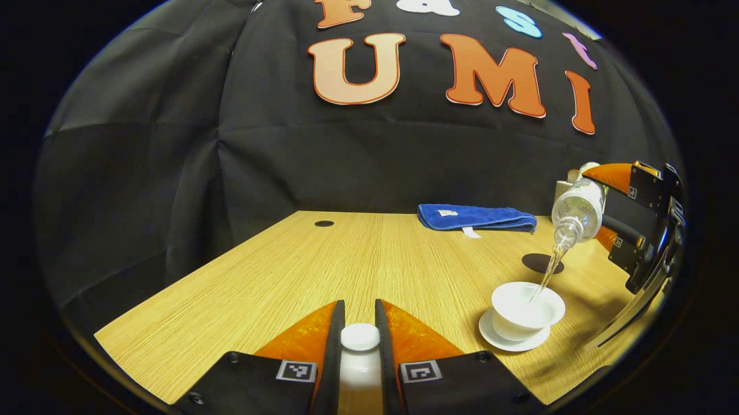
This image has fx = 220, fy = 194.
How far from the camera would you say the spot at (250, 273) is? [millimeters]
Roughly 312 millimeters.
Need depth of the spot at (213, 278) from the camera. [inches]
Roughly 10.7 inches.
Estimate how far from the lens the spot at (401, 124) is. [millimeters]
Roughly 621 millimeters.
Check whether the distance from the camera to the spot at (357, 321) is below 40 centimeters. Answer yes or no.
Yes.
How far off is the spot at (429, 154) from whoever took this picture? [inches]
Roughly 25.3 inches.
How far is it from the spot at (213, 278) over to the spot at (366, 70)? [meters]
Roughly 0.738 meters.
